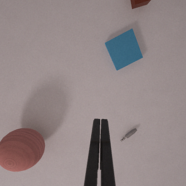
- Depth check: which is nearer the camera, the tile at pixel (123, 49) or the plug at pixel (129, 134)? Tell me briefly.
- The tile, it seems.
- How distant is the ball at pixel (20, 149) from the tile at pixel (123, 49)? Tell me briefly.
- Around 211 mm, point to point.
- How much distance separates the camera from the spot at pixel (54, 123)? Tell me briefly.
- I'd estimate 235 mm.
- Report the point-to-point distance between the plug at pixel (129, 134) and the spot at pixel (22, 156). Tell me briefly.
- Estimated: 176 mm.
- depth of the ball at pixel (20, 149)
Tell me briefly.
- 181 mm from the camera.
- What's the depth of the spot at pixel (22, 156) in this frame? Tell me briefly.
- Estimated at 180 mm.
- Report the depth value at the spot at pixel (119, 91). Tell me briefly.
- Around 218 mm.
- Can you measure the spot at pixel (174, 41) to the spot at pixel (142, 140)? Tell me briefly.
- They're about 186 mm apart.
